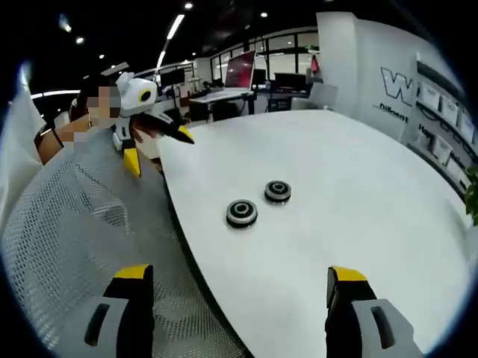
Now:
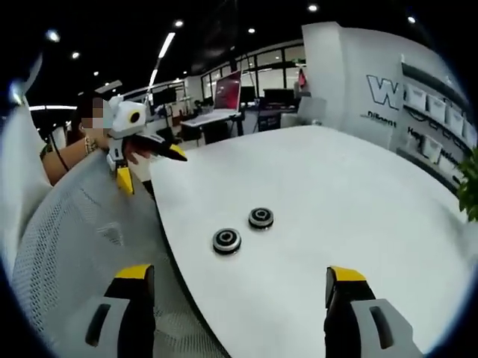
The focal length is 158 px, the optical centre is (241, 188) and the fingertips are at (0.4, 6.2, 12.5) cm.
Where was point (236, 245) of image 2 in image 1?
[252, 218]
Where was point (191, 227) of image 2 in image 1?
[202, 199]
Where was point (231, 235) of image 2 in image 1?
[247, 207]
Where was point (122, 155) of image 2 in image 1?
[129, 134]
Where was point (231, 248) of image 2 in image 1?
[247, 221]
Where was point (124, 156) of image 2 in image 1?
[131, 136]
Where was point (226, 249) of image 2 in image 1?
[241, 222]
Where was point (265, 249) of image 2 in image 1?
[280, 226]
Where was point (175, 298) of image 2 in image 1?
[181, 278]
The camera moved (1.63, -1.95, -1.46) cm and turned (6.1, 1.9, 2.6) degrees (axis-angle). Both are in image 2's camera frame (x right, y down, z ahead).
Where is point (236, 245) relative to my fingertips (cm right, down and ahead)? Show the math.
Match in image 1: (252, 218)
Lens distortion: small
With the camera's turn undone = (252, 218) rotated by (-6.1, -1.9, -2.6) degrees = (249, 235)
Disparity in x = 249 - 236 = 13 px
Pixels from centre = 249 - 241 = 8 px
Depth = (focal length * move right - pixels from centre * move ahead) / disparity = (158 * 1.63 - 8 * (-1.46)) / 13 = (257.54 - (-11.68)) / 13 = 269.22 / 13 = 20.7 cm
Right of the camera: about -0.6 cm
Down from the camera: about 7.8 cm
Offset = (right, down, depth) - fingertips = (-0.6, 7.8, 20.7) - (0.4, 6.2, 12.5) = (-1.0, 1.6, 8.2) cm
If I closed now, would that point be between the fingertips? no
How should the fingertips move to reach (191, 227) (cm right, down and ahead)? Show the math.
Match in image 1: (202, 199)
Lens distortion: small
With the camera's turn undone = (202, 199) rotated by (-6.1, -1.9, -2.6) degrees = (197, 218)
Disparity in y = 218 - 227 = -9 px, too small to triangulate
Estimated depth: about 26.9 cm
Right of the camera: about -8.9 cm
Down from the camera: about 6.9 cm
Offset = (right, down, depth) - fingertips = (-8.9, 6.9, 26.9) - (0.4, 6.2, 12.5) = (-9.3, 0.7, 14.4) cm
If I closed now, would that point be between the fingertips? no
